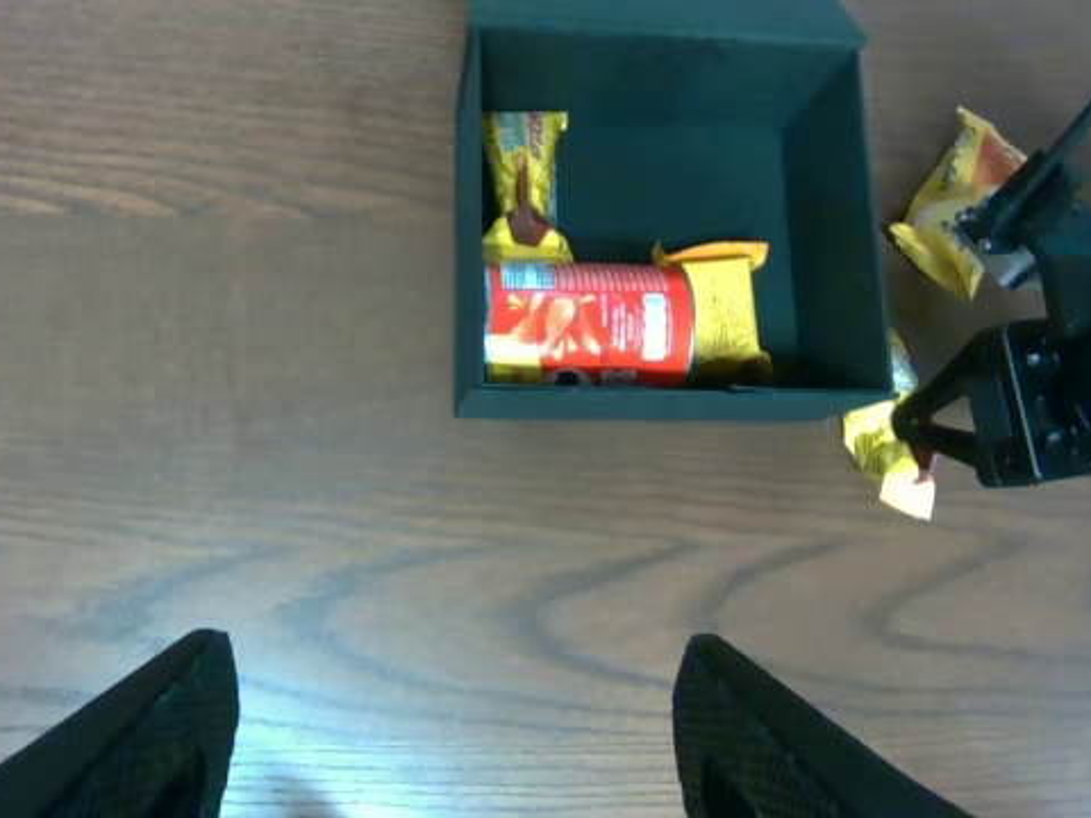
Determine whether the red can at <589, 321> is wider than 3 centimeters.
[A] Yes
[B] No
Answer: [A]
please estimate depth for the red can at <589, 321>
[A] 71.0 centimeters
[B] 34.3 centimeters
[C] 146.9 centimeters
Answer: [B]
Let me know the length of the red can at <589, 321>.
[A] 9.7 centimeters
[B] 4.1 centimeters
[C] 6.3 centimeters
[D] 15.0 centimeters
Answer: [A]
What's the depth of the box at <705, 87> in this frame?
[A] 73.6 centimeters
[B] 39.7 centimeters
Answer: [B]
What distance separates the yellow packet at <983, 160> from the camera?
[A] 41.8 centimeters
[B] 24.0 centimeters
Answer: [A]
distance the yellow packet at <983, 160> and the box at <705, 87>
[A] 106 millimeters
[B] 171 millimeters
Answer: [B]
